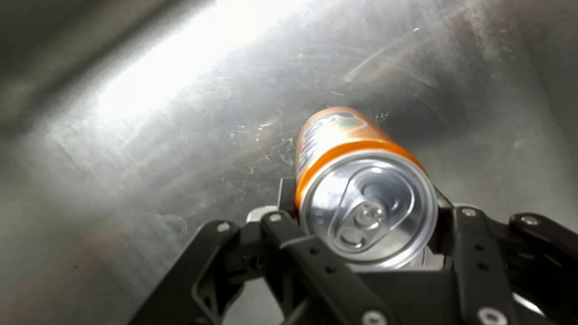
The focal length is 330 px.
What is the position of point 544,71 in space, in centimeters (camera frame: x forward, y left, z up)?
(23.7, -18.2, 6.3)

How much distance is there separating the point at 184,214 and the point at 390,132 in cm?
18.9

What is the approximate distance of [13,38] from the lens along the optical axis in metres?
0.21

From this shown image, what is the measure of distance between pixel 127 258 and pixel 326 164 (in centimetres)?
24.8

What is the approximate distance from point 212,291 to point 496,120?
24.7 cm

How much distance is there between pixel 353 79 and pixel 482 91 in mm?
96

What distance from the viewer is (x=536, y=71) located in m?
0.24

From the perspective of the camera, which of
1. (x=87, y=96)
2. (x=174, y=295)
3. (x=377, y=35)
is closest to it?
(x=174, y=295)

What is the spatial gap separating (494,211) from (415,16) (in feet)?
0.57

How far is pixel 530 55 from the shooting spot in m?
0.23

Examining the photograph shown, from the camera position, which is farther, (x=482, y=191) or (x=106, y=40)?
(x=482, y=191)

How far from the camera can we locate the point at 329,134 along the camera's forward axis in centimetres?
16.1

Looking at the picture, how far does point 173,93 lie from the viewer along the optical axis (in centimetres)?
25.9

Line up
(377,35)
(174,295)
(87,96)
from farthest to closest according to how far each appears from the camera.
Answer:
1. (87,96)
2. (377,35)
3. (174,295)

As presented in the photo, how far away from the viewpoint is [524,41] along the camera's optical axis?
23.3 cm

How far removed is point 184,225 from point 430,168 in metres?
0.22

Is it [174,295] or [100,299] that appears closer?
[174,295]

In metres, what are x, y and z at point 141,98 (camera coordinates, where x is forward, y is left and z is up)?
(0.261, 0.119, 0.048)

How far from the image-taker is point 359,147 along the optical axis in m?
0.14

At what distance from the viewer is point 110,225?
0.960 feet

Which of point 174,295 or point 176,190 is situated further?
point 176,190

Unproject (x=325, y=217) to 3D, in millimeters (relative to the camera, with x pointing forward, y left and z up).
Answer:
(140, -14, -25)

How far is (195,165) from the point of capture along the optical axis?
278mm
